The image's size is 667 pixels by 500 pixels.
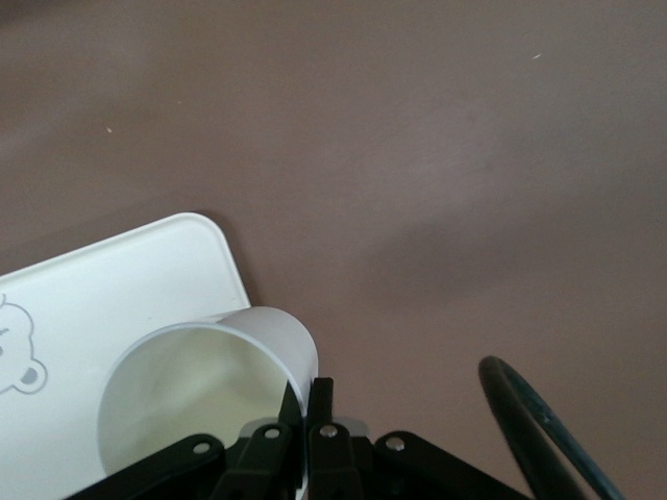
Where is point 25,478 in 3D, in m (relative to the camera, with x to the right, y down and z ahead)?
(-0.274, 0.200, 0.354)

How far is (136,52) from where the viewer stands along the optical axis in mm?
344

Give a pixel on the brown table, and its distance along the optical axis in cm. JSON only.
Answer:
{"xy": [437, 155], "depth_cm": 36.1}

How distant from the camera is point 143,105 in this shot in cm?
34.6

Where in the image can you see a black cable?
[537,432]

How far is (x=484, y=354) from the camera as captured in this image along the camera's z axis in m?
0.372

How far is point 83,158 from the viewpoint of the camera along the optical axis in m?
0.345

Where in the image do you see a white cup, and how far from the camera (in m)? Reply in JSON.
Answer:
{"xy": [204, 391], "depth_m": 0.200}

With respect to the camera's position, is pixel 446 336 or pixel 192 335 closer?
pixel 192 335

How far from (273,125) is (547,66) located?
0.254 m

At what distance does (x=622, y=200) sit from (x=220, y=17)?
399 mm

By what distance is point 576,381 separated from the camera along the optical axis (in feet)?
1.236

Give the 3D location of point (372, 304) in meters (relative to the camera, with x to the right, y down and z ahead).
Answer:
(0.033, 0.048, 0.364)

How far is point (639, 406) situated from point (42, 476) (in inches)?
21.75

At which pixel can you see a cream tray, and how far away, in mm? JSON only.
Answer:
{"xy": [115, 291], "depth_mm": 350}

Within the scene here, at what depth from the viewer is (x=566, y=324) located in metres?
0.374

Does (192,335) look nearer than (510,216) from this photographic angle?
Yes

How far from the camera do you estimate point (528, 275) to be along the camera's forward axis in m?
0.370

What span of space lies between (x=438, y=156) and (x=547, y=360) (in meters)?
0.216

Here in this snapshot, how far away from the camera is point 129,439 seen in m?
0.155

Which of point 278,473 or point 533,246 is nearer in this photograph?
point 278,473
